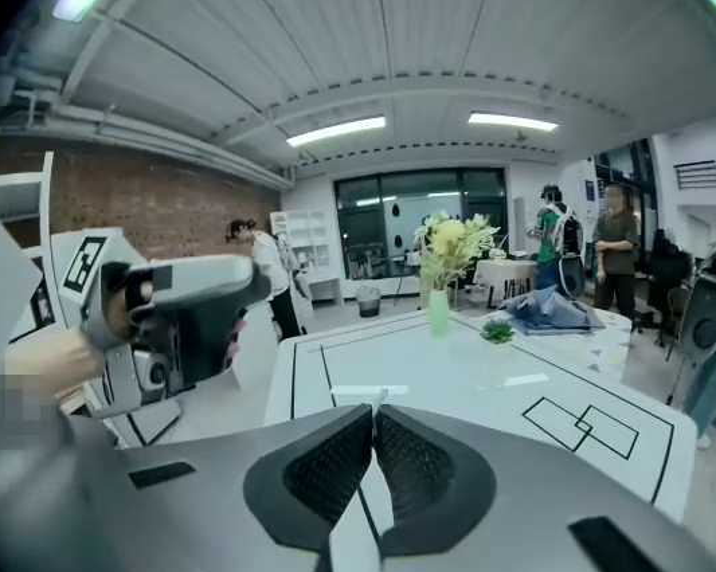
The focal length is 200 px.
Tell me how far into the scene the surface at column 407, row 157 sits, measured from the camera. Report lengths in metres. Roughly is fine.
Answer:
3.4 m
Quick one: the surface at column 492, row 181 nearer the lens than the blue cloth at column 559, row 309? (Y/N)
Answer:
N
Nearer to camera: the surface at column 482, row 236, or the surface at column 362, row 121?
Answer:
the surface at column 482, row 236
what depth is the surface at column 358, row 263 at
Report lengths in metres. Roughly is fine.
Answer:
4.3 m
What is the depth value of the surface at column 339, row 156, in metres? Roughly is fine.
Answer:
3.6 m
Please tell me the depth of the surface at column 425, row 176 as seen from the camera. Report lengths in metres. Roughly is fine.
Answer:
3.7 m
